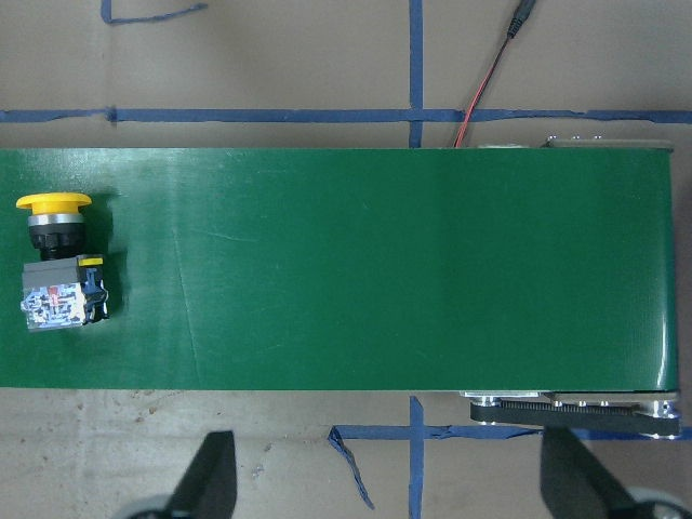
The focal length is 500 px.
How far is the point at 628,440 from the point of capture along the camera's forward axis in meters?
0.370

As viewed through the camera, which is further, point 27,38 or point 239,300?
point 27,38

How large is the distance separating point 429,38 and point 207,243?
0.762 ft

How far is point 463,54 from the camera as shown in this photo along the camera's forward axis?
38.5 cm

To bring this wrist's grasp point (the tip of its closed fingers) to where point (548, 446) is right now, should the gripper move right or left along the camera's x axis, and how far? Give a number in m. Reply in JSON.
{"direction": "right", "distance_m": 0.044}

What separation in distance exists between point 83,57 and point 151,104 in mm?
66

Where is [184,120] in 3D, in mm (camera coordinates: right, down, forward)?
(-126, -109, 387)

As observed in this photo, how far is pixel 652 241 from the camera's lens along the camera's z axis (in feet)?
1.021

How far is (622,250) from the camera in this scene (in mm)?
311

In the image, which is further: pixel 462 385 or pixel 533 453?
pixel 533 453

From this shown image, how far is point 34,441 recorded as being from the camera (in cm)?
37.3

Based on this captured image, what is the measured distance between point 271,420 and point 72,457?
15.1 cm

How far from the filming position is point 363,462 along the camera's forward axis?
0.370 meters

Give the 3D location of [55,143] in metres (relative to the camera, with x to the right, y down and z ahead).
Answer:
(-0.226, -0.091, 0.387)

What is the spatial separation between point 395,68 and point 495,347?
8.76 inches

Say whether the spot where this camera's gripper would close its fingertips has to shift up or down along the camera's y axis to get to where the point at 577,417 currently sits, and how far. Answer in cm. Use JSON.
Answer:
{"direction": "down", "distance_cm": 4.0}

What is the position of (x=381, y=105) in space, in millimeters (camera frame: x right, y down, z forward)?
(26, -120, 385)

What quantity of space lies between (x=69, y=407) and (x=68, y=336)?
0.316ft

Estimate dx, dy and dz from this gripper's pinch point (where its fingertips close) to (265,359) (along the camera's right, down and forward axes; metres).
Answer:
(-0.062, 0.002, 0.145)

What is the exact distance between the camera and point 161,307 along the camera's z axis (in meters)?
0.311

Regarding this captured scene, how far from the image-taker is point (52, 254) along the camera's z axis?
297 millimetres

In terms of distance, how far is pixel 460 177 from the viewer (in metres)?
0.312

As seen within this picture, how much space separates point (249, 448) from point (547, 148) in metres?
0.293

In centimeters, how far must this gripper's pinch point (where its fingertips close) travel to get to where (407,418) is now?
22.2

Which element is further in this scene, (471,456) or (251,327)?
(471,456)
